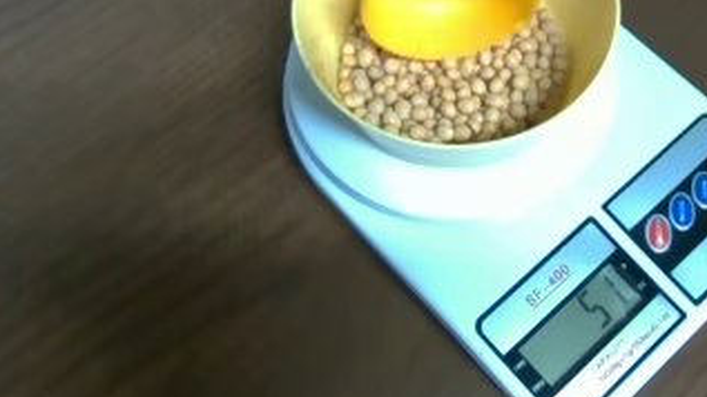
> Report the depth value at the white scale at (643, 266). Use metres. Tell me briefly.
0.279 m from the camera.
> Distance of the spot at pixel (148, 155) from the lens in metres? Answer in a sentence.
The depth is 0.348 m.
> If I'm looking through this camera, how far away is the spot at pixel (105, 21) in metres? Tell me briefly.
0.382 m from the camera.
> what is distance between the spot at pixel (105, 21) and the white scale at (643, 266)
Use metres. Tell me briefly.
Best guess: 0.284 m.
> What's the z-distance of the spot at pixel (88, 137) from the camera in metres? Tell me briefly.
Looks like 0.355 m.
